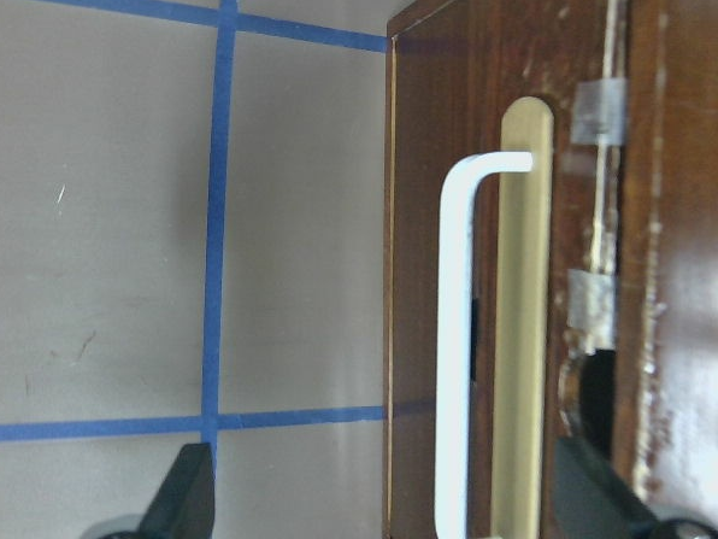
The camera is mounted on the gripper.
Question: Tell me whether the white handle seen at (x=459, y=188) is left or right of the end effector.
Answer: right

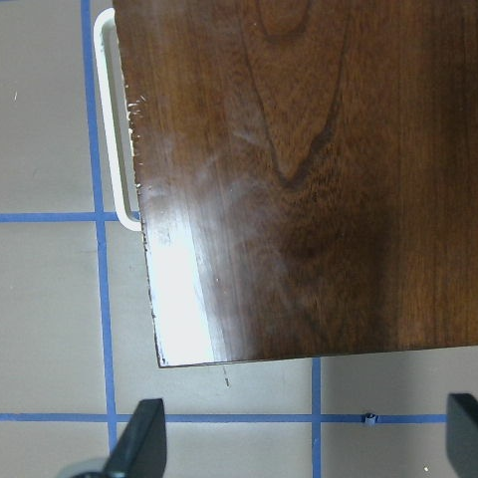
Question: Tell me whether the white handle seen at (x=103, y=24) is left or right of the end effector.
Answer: left

